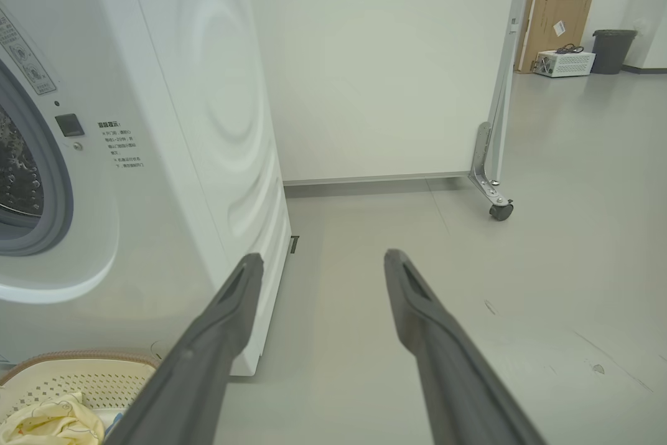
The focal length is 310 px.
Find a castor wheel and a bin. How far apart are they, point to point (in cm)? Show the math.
Castor wheel: pixel (500, 211), depth ≈ 87.6 cm
Bin: pixel (611, 50), depth ≈ 230.1 cm
Difference in the image plane ≈ 217.3 cm
Depth difference = 230.1 - 87.6 = 142.5 cm
Straight-line distance = √(difference in the image plane² + depth difference²) = √(217.3² + 142.5²) = 259.9 cm
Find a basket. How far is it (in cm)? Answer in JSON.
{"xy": [82, 373], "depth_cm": 48.3}
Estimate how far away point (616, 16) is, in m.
2.419
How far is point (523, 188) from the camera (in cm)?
101.5
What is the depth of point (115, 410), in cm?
49.7
